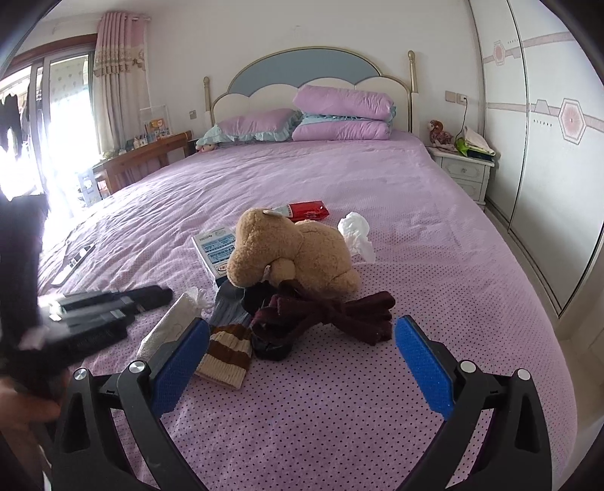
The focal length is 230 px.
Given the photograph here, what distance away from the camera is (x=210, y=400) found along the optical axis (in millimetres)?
138

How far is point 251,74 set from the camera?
4.945 ft

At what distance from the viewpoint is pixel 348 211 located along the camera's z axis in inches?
15.29

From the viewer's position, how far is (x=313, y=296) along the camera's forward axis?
0.562ft

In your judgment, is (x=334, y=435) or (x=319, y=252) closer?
(x=334, y=435)

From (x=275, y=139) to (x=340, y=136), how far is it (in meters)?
0.434

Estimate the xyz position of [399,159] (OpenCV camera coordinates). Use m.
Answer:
(0.368, -0.354, 0.761)

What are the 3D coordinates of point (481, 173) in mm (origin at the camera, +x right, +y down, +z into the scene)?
(1249, -560, 1173)

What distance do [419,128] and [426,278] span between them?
1710 millimetres

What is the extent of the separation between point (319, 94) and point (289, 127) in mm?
333

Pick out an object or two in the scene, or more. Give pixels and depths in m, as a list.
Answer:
- teddy bear (290,257): 0.194 m
- crumpled white tissue (355,233): 0.269 m

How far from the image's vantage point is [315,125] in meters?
1.266

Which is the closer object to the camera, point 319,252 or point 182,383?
point 182,383

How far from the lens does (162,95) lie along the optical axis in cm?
176.5

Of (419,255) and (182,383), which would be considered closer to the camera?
(182,383)

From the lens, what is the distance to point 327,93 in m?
1.124

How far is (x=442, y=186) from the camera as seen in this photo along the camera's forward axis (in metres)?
0.488

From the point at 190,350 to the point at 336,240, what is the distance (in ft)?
0.536
